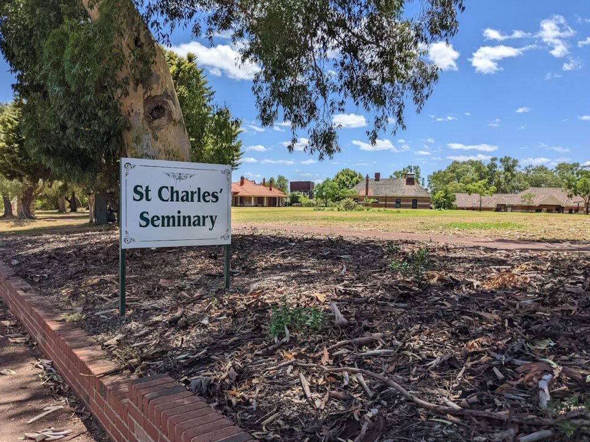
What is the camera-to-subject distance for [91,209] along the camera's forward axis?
889 inches

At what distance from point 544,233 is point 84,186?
646 inches

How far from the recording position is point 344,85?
9474 millimetres

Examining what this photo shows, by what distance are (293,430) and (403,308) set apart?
1628 mm

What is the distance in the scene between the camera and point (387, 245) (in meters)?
7.47

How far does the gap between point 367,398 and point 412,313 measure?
3.84ft

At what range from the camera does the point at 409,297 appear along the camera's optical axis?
12.3 feet

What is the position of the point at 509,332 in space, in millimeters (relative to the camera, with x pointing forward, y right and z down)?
(2886, 1411, 737)

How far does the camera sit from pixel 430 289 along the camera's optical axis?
12.9 feet

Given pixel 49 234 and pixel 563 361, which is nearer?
pixel 563 361

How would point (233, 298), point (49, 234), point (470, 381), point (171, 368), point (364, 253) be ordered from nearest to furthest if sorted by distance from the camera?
point (470, 381) < point (171, 368) < point (233, 298) < point (364, 253) < point (49, 234)

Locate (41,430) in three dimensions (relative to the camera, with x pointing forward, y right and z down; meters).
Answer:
(3.08, -1.79, 1.48)

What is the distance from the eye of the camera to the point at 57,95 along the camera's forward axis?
787 centimetres

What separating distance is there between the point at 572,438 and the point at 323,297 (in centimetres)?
224

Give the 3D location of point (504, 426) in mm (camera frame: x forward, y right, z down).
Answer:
(1955, 934, 917)

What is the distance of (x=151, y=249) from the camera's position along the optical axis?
7189 mm

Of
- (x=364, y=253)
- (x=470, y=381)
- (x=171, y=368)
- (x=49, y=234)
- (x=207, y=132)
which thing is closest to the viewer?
(x=470, y=381)

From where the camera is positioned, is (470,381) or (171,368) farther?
(171,368)

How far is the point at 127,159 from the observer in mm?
3904

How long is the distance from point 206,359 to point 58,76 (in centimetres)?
691

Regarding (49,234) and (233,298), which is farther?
(49,234)

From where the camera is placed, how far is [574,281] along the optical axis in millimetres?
4084

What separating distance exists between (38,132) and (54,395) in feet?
27.0
